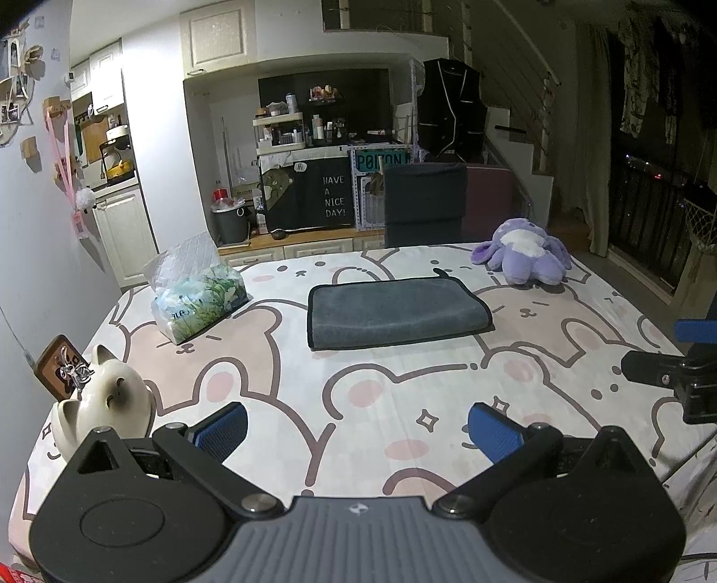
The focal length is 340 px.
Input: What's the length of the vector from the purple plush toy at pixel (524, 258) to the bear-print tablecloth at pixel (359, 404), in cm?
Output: ~45.3 centimetres
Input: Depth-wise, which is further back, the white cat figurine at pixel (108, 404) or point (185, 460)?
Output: the white cat figurine at pixel (108, 404)
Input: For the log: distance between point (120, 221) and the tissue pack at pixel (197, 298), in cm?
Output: ~208.8 centimetres
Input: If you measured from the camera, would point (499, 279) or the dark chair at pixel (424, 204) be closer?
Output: point (499, 279)
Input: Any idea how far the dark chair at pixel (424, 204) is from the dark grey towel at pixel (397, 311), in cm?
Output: ~93.3 centimetres
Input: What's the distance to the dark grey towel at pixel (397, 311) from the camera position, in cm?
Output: ~55.7 centimetres
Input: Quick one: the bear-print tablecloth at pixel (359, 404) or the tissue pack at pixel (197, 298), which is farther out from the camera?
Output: the tissue pack
